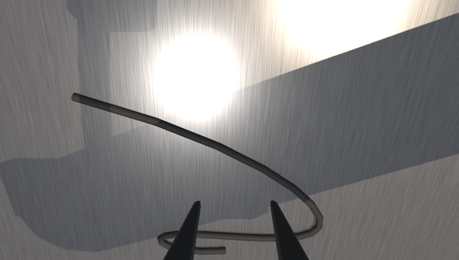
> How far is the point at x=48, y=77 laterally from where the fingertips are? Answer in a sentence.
Compared with the fingertips, the point at x=48, y=77 sits off to the side by 10.6 cm to the left.
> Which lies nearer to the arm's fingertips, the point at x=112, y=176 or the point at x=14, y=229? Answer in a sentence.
Of the point at x=112, y=176 and the point at x=14, y=229, the one the claw is nearest to is the point at x=112, y=176.
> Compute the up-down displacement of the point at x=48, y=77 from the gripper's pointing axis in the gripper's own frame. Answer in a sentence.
In the eye-in-hand camera, the up/down gap between the gripper's aim and the point at x=48, y=77 is 4.8 cm up.
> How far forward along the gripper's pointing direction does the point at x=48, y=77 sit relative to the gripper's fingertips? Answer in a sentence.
For the fingertips to be even with the point at x=48, y=77, the arm must advance 5.0 cm.
